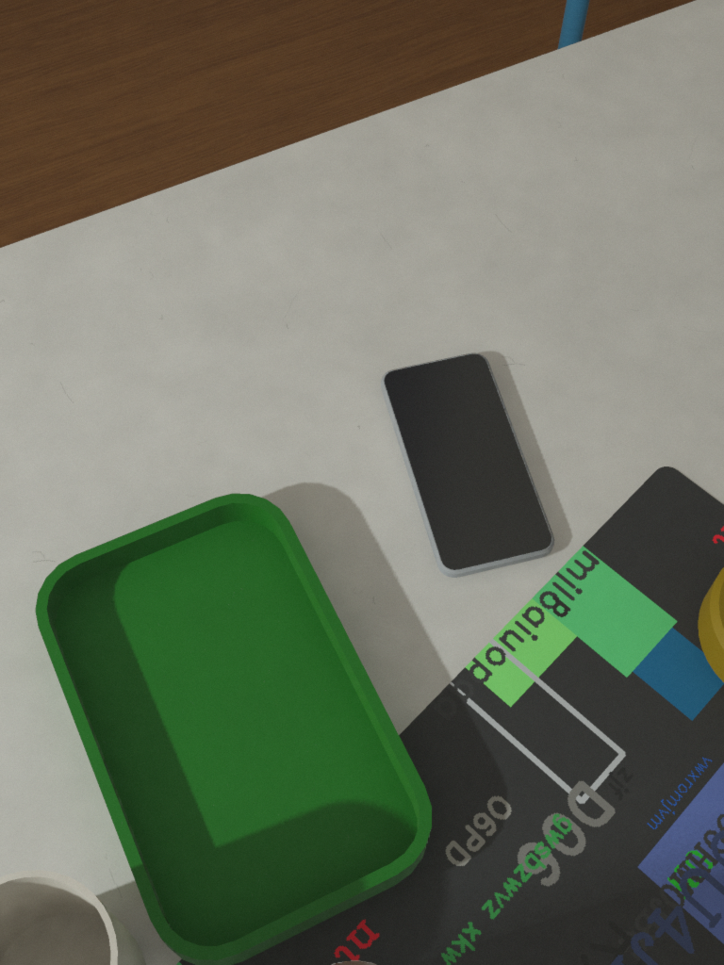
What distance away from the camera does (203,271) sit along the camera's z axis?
33.10 inches

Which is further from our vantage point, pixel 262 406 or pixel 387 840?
pixel 262 406

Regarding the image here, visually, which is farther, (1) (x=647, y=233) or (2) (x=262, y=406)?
(1) (x=647, y=233)

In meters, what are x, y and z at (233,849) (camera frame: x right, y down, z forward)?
(-0.068, 0.194, 0.650)

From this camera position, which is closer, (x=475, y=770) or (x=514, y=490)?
(x=475, y=770)

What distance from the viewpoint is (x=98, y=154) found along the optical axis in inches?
67.30

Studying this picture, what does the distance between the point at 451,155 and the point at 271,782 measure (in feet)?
1.56

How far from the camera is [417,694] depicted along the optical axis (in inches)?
27.40

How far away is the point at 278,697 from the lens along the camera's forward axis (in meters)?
0.69

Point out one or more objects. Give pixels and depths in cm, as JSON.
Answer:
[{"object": "tray", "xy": [231, 728], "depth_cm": 68.2}]

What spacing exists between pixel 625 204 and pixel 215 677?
1.462 feet

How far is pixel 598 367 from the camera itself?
805 millimetres

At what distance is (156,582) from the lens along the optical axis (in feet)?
2.38

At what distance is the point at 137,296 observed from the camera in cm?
83.0

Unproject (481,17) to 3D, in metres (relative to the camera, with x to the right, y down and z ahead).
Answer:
(0.179, -0.698, 1.849)

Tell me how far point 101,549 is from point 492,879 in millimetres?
283

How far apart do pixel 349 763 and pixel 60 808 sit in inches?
6.18

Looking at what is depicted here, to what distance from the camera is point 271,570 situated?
72.9 cm
